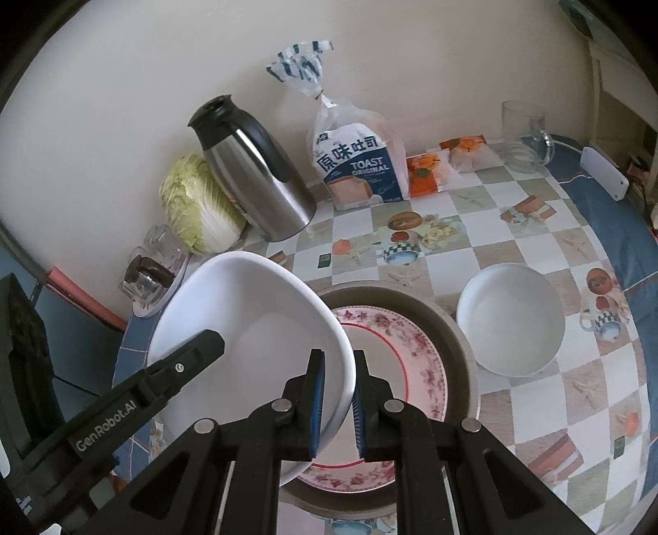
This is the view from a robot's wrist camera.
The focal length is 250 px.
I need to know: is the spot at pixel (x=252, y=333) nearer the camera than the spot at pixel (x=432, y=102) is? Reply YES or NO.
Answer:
YES
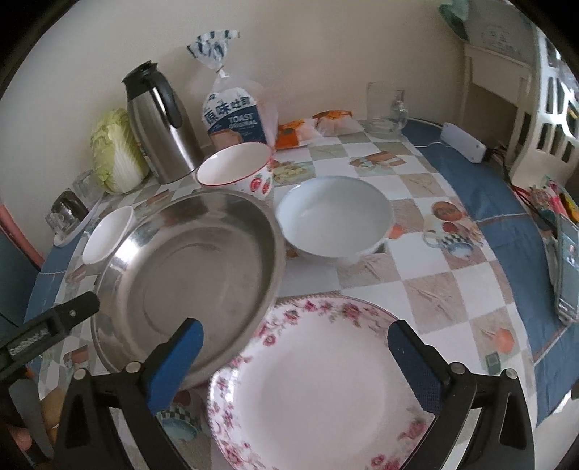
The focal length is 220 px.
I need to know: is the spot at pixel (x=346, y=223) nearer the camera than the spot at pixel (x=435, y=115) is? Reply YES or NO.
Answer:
YES
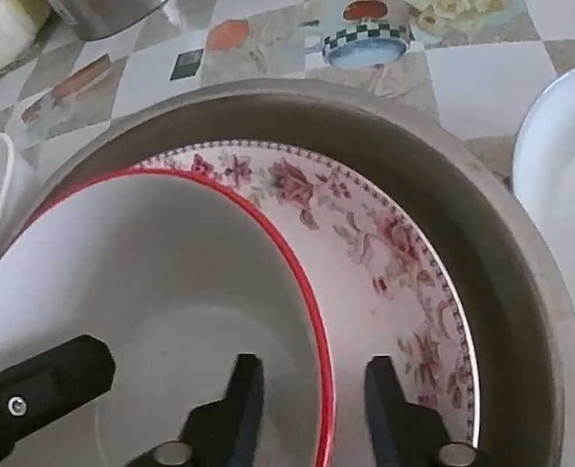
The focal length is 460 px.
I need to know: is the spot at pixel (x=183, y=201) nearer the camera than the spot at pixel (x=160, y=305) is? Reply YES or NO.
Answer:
YES
